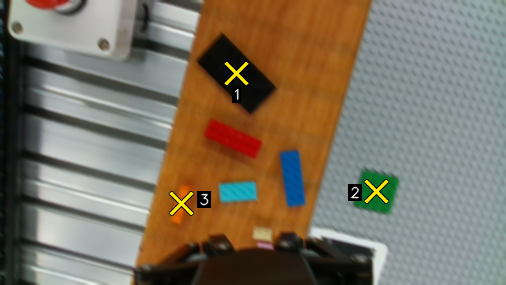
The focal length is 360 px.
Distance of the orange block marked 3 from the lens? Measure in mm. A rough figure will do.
309 mm
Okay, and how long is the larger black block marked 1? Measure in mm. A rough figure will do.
62 mm
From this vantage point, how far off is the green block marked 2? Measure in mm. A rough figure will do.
312 mm
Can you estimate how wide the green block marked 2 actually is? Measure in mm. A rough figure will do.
33 mm
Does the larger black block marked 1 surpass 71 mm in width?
no
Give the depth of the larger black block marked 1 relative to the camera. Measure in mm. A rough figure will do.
299 mm
